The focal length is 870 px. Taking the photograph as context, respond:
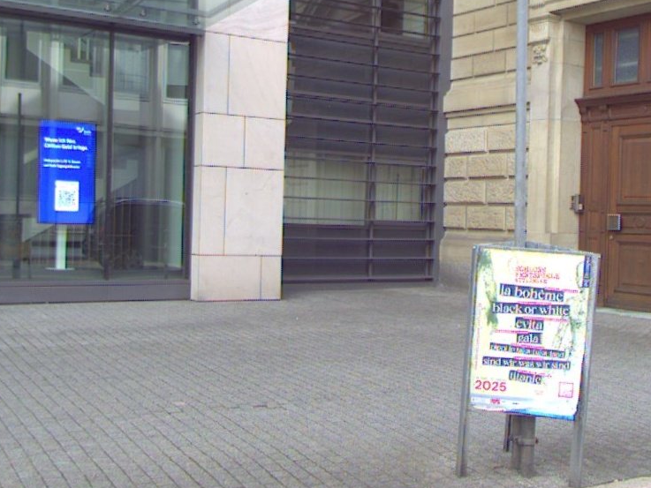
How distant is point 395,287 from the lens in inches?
513

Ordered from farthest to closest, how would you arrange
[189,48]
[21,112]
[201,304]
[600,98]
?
[21,112] > [600,98] > [189,48] > [201,304]

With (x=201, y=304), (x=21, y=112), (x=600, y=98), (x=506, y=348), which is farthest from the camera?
(x=21, y=112)

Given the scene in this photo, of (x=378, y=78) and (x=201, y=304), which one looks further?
(x=378, y=78)

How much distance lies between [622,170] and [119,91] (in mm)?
22824

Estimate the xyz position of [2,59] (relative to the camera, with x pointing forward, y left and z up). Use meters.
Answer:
(34.31, 12.83, 7.05)

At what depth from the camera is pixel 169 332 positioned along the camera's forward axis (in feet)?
28.0

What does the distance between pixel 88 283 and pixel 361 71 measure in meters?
5.54

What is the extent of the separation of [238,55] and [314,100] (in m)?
2.15

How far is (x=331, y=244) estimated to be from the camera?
13537 millimetres

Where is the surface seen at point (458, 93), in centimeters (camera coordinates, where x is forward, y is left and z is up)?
(1381, -212, 230)

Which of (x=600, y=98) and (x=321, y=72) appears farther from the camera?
(x=321, y=72)

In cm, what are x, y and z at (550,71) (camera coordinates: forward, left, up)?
(1249, -323, 239)

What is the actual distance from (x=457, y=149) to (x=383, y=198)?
5.26 ft

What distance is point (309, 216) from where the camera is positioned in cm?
1398

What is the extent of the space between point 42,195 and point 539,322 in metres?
27.4

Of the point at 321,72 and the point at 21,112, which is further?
the point at 21,112

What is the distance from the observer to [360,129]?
13.7 metres

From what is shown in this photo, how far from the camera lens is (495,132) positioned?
1323 cm

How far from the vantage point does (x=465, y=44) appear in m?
13.9

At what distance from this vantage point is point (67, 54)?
35665 millimetres

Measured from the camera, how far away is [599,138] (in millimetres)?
12436

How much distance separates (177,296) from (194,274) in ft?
1.25
